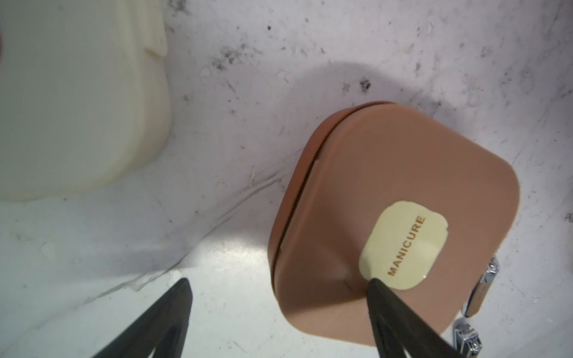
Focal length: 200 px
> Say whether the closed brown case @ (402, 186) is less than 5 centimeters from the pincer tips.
no
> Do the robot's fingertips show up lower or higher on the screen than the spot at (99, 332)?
higher
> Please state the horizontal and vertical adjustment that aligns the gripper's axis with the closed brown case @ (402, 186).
right by 5.3 centimeters, then up by 4.5 centimeters
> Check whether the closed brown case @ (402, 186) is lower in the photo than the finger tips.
no
